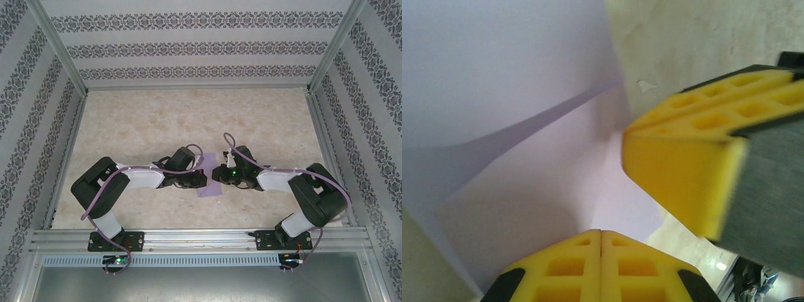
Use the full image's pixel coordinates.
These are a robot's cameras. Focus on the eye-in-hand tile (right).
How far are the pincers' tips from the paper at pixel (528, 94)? About 0.062 m
